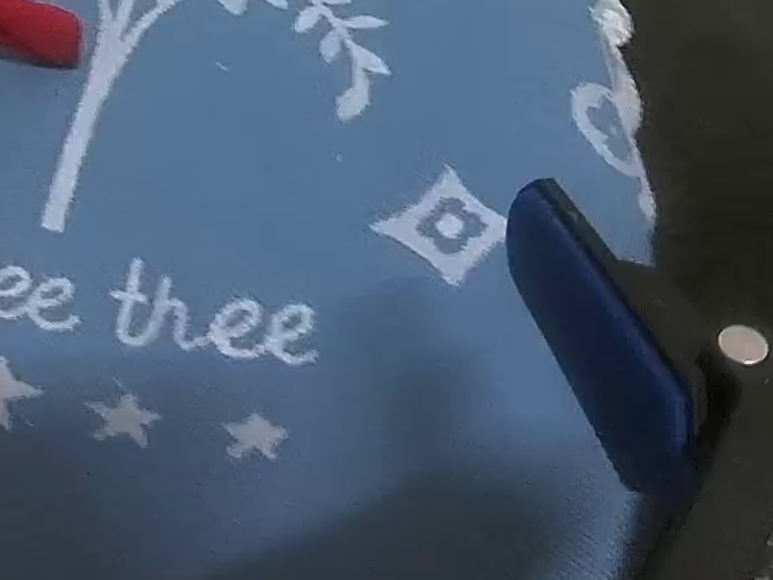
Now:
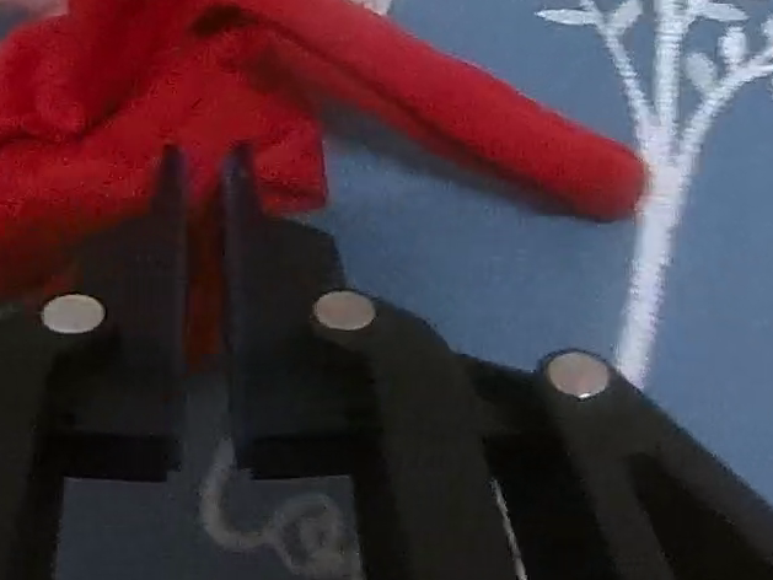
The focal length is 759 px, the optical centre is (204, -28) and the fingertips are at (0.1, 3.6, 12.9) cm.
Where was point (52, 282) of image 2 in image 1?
out of view
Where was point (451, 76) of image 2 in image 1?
out of view
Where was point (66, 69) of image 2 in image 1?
out of view
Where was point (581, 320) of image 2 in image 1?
[38, 129]
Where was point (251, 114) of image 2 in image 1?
out of view
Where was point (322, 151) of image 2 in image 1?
out of view
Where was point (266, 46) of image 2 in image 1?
out of view
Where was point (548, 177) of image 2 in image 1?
[9, 40]
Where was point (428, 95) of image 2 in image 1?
out of view
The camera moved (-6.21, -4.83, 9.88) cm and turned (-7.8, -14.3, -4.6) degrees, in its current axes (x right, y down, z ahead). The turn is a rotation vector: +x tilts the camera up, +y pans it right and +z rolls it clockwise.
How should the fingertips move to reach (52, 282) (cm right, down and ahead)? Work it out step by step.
In image 1: out of view, so can't triangulate
Depth ≈ 13.6 cm
Right of the camera ≈ -2.9 cm
Down from the camera ≈ 6.0 cm
From the fingertips = (right, down, depth) - fingertips = (-2.9, 6.0, 13.6) - (0.1, 3.6, 12.9) = (-3.0, 2.4, 0.7) cm
If I closed now, would that point be between the fingertips? no
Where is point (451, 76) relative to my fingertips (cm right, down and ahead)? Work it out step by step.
In image 1: out of view, so can't triangulate
Depth ≈ 12.3 cm
Right of the camera ≈ 4.2 cm
Down from the camera ≈ 1.8 cm
From the fingertips = (right, down, depth) - fingertips = (4.2, 1.8, 12.3) - (0.1, 3.6, 12.9) = (4.1, -1.8, -0.6) cm
If I closed now, would that point be between the fingertips? no
